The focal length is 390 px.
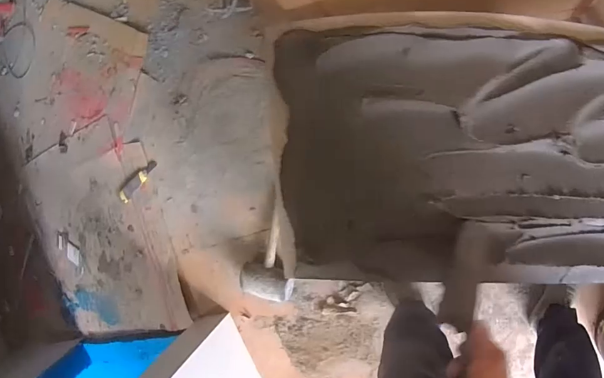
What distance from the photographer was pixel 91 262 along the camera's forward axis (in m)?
1.168

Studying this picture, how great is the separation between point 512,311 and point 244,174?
752 mm

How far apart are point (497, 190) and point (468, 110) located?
0.116 meters

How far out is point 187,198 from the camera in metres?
1.019

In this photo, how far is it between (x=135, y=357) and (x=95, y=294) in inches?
10.36

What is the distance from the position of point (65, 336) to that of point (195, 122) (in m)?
1.068

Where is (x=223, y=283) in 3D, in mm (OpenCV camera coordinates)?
(-217, 252, 1025)

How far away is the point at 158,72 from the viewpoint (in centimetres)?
96.8

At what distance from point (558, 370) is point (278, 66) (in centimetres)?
71.6

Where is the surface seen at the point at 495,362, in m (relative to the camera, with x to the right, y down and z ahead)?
(0.219, 0.193, 0.366)

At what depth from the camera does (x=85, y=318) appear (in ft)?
4.033

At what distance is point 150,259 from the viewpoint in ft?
3.552

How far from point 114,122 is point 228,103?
382mm

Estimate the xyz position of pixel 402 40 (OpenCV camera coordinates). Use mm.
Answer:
(129, -203, 481)

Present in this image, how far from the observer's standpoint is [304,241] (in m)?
0.578

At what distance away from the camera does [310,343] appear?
0.992 metres

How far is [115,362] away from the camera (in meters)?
1.227

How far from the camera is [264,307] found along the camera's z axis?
1.015 metres
